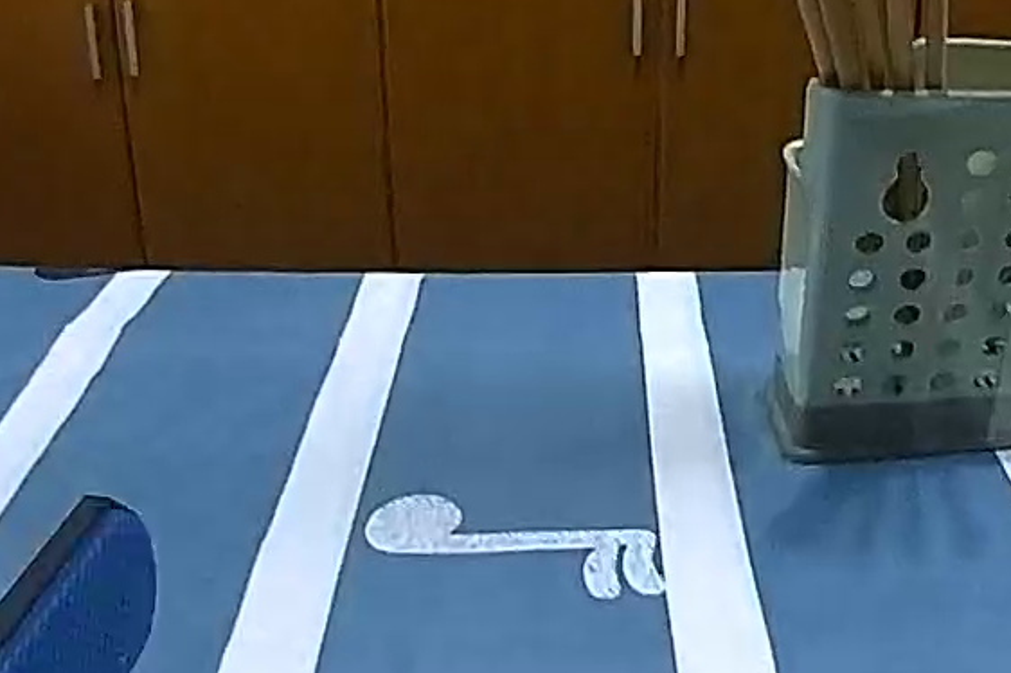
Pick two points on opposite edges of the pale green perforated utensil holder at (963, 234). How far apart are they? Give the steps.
True size ≈ 15.5 cm
Edge pixels: (962, 449), (984, 39)
Size in the image = sqrt((984 - 962)^2 + (449 - 39)^2) = 411 px
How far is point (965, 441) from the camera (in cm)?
39.9
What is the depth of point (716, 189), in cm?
160.7
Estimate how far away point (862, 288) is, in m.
0.373
